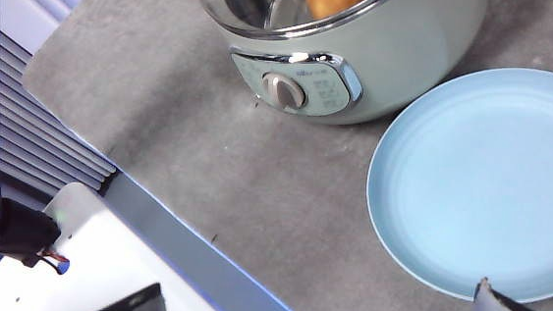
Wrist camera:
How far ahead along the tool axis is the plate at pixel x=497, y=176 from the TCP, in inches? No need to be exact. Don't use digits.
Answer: nine inches
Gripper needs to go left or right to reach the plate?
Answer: right
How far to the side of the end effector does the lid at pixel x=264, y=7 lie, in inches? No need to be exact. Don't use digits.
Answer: two inches left
